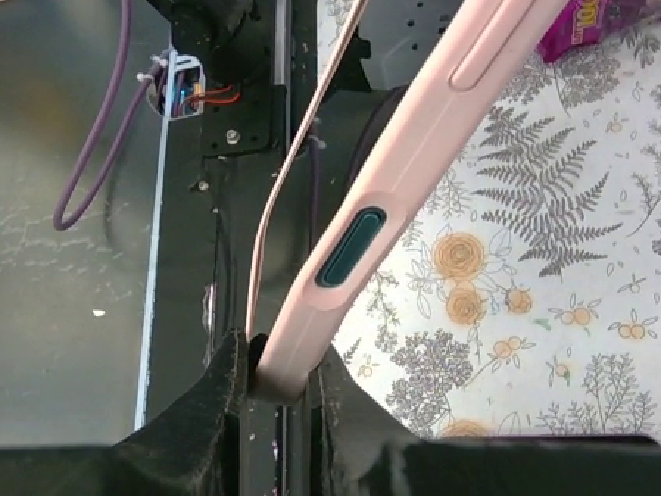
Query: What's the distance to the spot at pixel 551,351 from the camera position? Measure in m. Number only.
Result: 0.429
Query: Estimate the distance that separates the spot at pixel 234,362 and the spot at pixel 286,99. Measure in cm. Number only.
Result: 46.8
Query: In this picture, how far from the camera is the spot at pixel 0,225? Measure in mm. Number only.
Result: 587
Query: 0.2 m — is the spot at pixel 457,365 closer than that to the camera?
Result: no
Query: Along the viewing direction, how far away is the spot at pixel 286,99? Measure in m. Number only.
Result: 0.553
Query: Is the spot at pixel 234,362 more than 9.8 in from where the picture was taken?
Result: no
